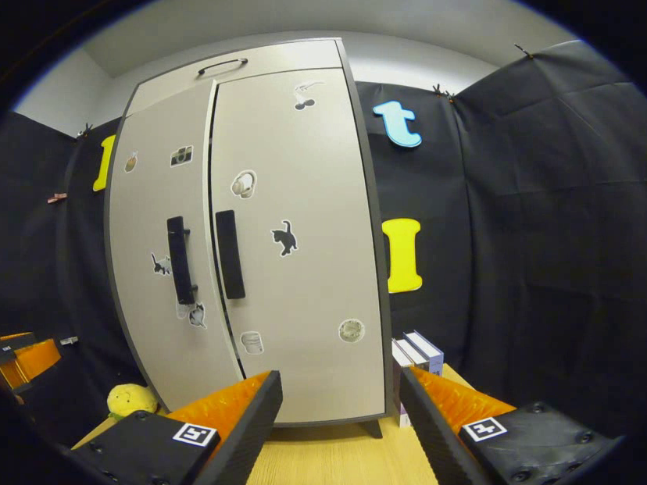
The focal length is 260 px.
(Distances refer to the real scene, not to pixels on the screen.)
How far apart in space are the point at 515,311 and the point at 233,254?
3.184 ft

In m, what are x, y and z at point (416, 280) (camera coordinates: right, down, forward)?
(0.348, 0.158, 0.866)

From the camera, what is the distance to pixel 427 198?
0.888m

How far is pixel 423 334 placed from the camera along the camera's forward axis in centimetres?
86.3

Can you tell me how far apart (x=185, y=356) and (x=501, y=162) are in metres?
1.187

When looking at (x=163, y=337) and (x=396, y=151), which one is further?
(x=396, y=151)

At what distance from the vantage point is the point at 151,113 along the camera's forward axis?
36.9 cm

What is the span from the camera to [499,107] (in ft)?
2.182

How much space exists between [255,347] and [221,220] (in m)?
0.234

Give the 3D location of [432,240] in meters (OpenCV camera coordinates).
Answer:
(0.417, -0.012, 0.886)

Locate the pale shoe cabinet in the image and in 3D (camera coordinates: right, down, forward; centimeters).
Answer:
(302, 286), at (-3.2, 7.4, 36.4)

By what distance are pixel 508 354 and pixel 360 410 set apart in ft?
2.508

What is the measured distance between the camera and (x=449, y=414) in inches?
2.73

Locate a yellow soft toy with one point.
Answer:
(131,399)

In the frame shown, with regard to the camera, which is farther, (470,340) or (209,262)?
(470,340)

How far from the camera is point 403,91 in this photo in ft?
3.088

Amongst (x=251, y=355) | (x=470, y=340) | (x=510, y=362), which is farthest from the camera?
(x=470, y=340)

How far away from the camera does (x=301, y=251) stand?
36.7 centimetres

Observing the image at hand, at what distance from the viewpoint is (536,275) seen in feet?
2.027
